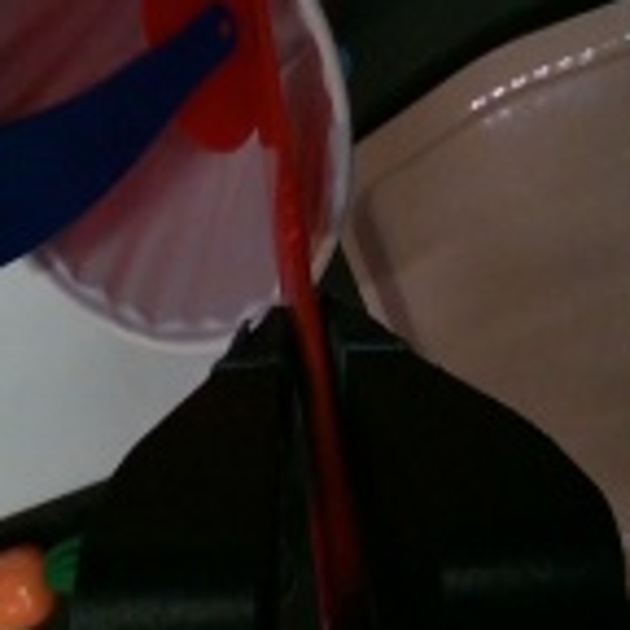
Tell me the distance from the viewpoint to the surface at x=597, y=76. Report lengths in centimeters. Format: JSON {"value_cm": 25.0}
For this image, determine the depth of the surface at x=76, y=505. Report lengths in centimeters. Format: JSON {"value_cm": 41.3}
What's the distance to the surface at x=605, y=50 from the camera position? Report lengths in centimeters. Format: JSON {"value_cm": 24.4}
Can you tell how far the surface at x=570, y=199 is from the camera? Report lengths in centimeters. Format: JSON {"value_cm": 27.5}
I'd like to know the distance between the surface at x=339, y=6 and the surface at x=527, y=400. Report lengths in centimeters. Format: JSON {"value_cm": 16.3}
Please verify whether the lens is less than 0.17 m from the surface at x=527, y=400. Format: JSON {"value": false}
